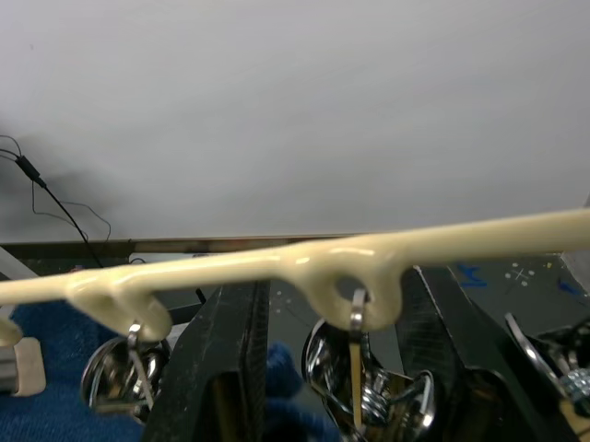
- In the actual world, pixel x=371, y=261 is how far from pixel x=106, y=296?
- Roughly 52 millimeters
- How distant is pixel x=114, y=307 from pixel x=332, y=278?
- Roughly 45 millimeters
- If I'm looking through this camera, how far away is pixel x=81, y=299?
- Roughly 70 millimeters
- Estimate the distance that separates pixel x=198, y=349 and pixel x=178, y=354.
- Roughly 4 millimeters
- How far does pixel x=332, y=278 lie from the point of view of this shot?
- Roughly 66 millimeters
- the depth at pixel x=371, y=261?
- Roughly 63 millimeters
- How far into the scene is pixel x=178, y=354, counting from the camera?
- Roughly 65 millimeters
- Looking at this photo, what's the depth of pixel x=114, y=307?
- Roughly 73 millimeters
